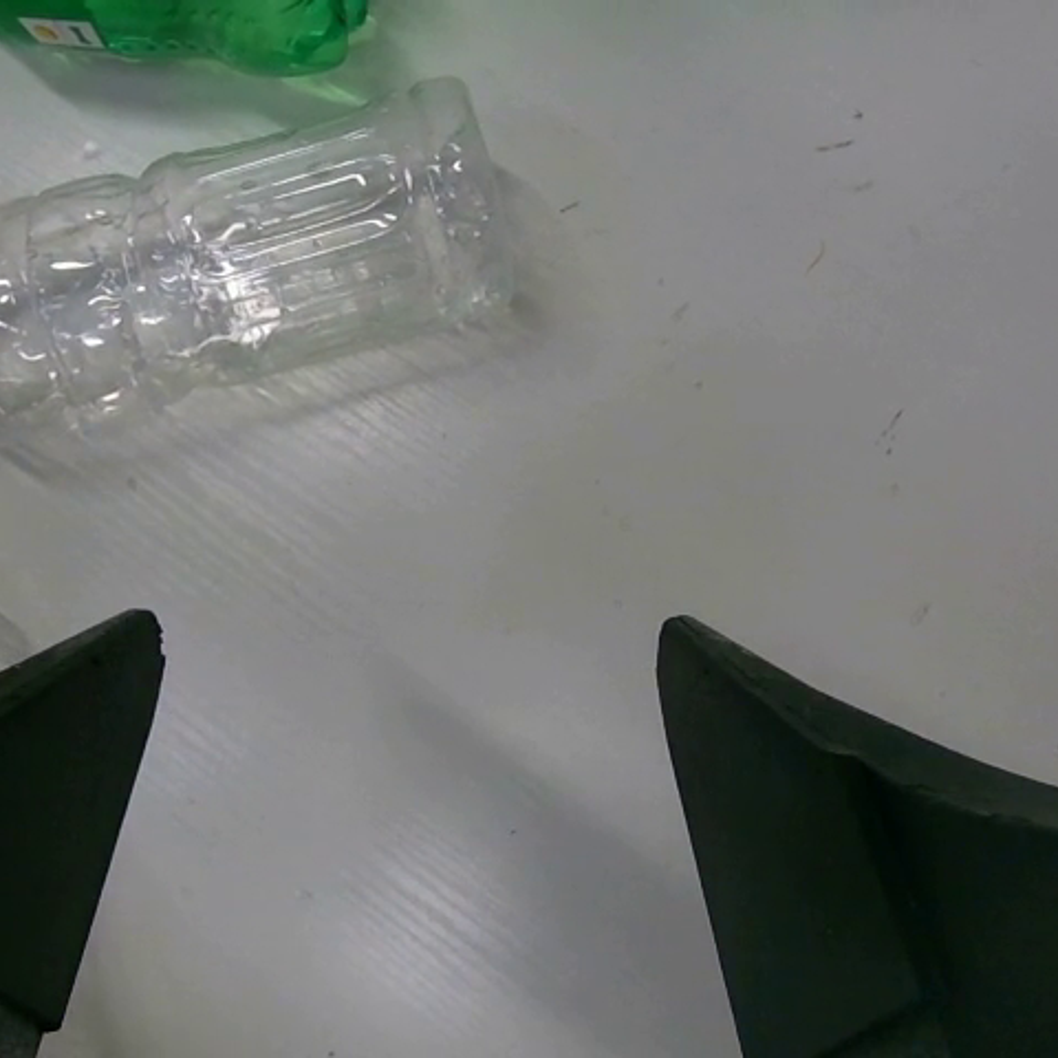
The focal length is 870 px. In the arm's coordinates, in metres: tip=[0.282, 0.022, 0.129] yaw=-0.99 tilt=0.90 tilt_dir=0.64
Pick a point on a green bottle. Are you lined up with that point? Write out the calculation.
Green bottle: at (278, 38)
Going straight down, the gripper lands at: (449, 595)
Gap right in the image ≈ -0.047 m
Gap up in the image ≈ 0.155 m
Image right, in the arm's axes = (cos(yaw), sin(yaw)) = (cos(-0.99), sin(-0.99)) = (0.549, -0.836)
Image up, in the arm's axes = (-sin(yaw), cos(yaw)) = (0.836, 0.549)
Move = gap right × image right + gap up × image up = -0.047 × (0.549, -0.836) + 0.155 × (0.836, 0.549) = (0.104, 0.124) m
New position = tip + move = (0.282, 0.022) + (0.104, 0.124) = (0.386, 0.146) m
Distance to move = √(0.104² + 0.124²) = 0.162 m
Lined up (within 0.02 m)? 0.162 ≥ 0.02, so no
